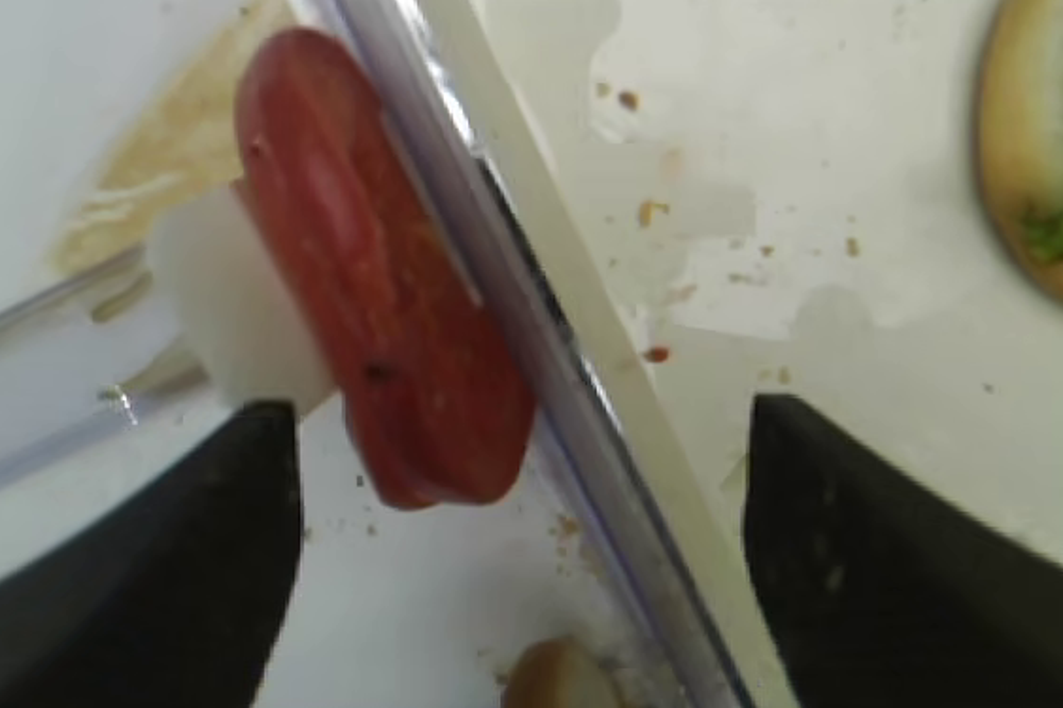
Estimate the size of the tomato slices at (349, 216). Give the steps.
Physical size ~ 8.6 cm
Endpoints: (266, 40), (484, 503)
Apparent size = sqrt((484 - 266)**2 + (503 - 40)**2) = 512 px
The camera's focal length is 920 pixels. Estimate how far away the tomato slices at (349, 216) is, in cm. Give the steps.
Depth = focal length * physical size / apparent size = 920 * 8.6 / 512 = 15.5 cm
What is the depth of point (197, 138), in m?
0.19
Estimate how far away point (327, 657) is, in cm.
22.1
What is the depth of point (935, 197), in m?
0.19
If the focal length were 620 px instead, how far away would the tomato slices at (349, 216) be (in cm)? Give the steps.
Depth = focal length * physical size / apparent size = 620 * 8.6 / 512 = 10.4 cm
